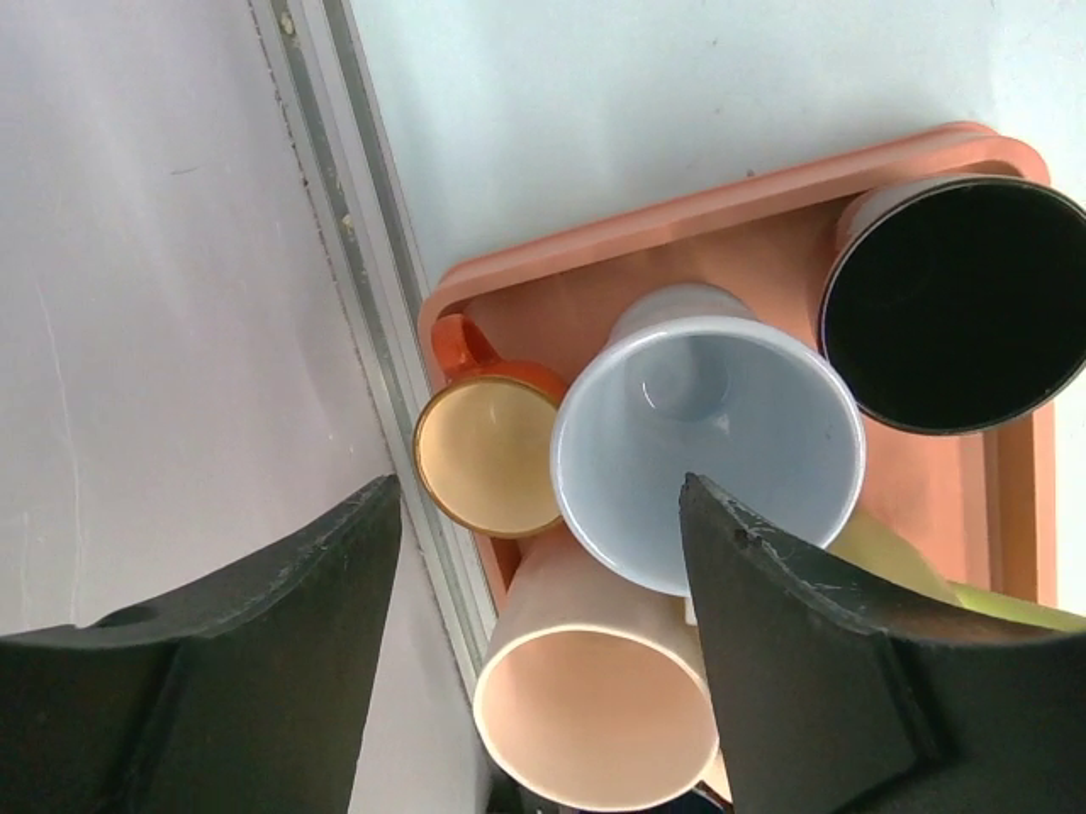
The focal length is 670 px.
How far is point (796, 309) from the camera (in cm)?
25.7
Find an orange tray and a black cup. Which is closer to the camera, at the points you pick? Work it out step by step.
Orange tray: pixel (971, 499), depth ≈ 27.1 cm
Black cup: pixel (952, 314), depth ≈ 21.4 cm
Depths: 21.4 < 27.1
Closer to the camera: black cup
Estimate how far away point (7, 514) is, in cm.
17.7
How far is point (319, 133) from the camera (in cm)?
30.1
